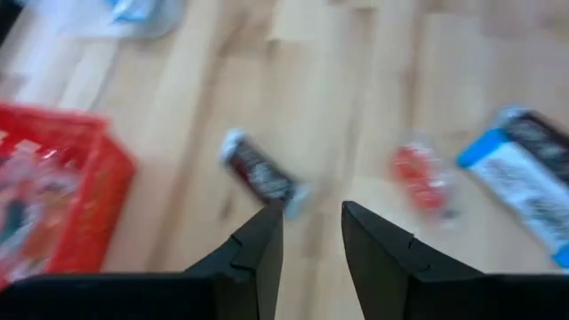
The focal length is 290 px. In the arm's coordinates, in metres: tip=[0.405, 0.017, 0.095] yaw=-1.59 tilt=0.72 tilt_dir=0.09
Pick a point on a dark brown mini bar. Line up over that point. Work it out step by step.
Dark brown mini bar: pixel (259, 174)
Spot straight below the gripper: (315, 239)
Gap right in the picture ≈ -0.039 m
Gap up in the picture ≈ 0.044 m
Picture right, in the arm's axes = (cos(yaw), sin(yaw)) = (cos(-1.59), sin(-1.59)) = (-0.019, -1.000)
Picture up, in the arm's axes = (-sin(yaw), cos(yaw)) = (1.000, -0.019)
Move = gap right * picture right + gap up * picture up = -0.039 * (-0.019, -1.000) + 0.044 * (1.000, -0.019) = (0.045, 0.038) m
Goal = tip + move = (0.405, 0.017) + (0.045, 0.038) = (0.450, 0.055) m
Length of the move = sqrt(0.045^2 + 0.038^2) = 0.059 m
Already lined up (within 0.02 m)? 0.059 >= 0.02, so no
